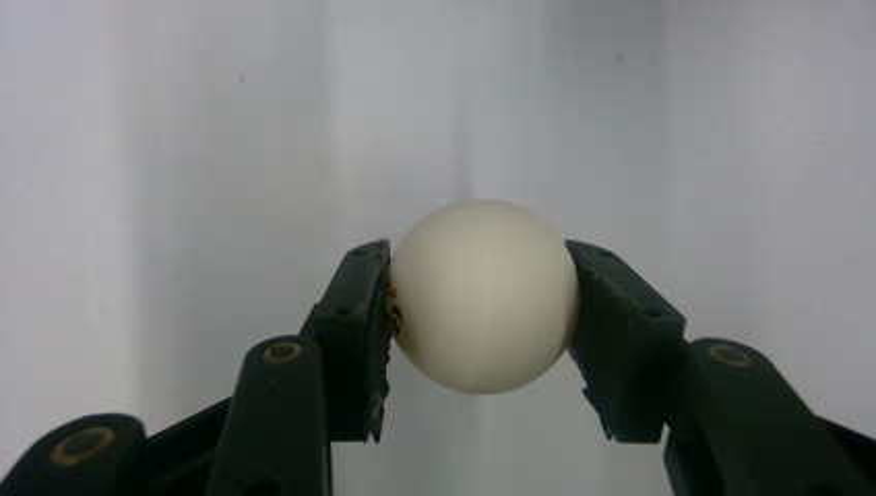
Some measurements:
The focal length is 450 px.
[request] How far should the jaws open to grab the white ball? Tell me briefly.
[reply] Something like 0.033 m.
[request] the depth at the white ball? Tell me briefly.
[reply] Its depth is about 0.071 m.
